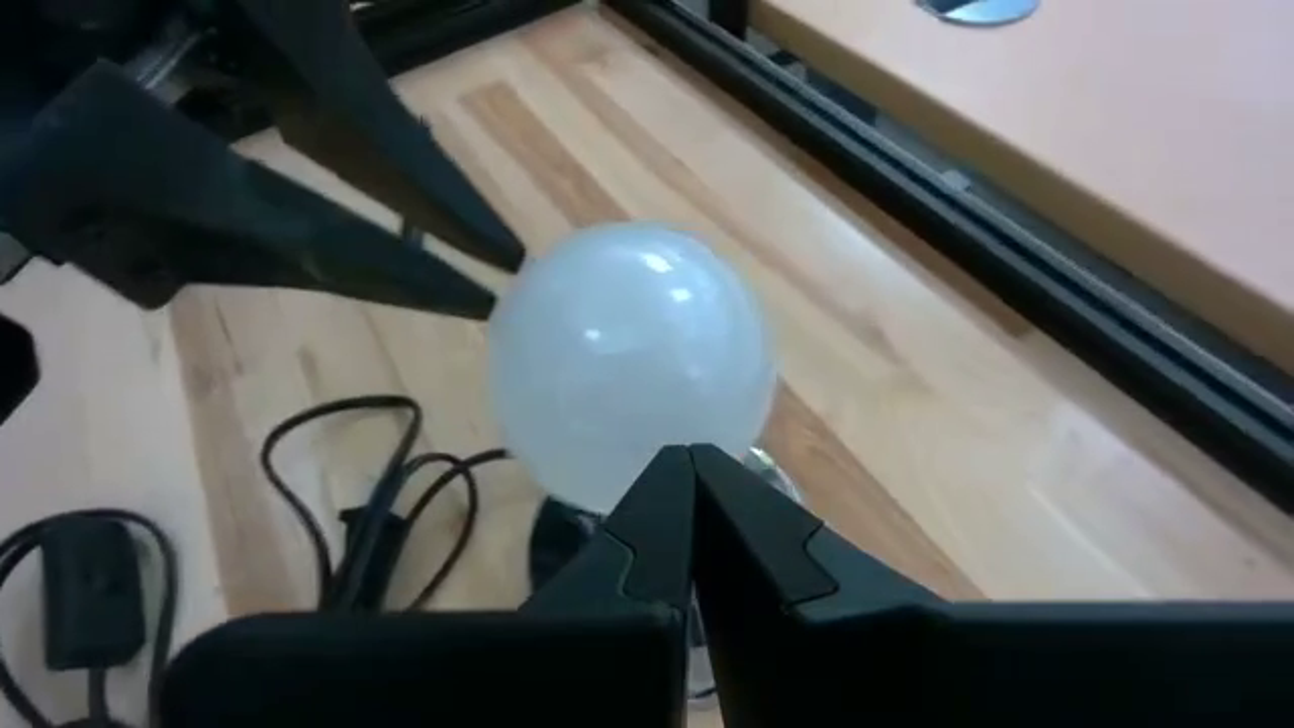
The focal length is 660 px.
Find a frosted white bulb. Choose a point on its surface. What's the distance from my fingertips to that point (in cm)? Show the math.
Where the fingertips would meet: pixel (709, 475), depth ~ 10.9 cm
Frosted white bulb: pixel (631, 352), depth ~ 11.4 cm
Forward = object depth - fingertip depth = 11.4 - 10.9 = 0.5 cm
Right of the fingertips ~ -1.3 cm
Down from the fingertips ~ -2.0 cm
Straight-line distance = sqrt(forward**2 + right**2 + down**2) = sqrt(0.5**2 + (-1.3)**2 + (-2.0)**2) = 2.4 cm
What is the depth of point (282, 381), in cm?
30.6
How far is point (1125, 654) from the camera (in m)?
0.035
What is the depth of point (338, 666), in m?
0.034
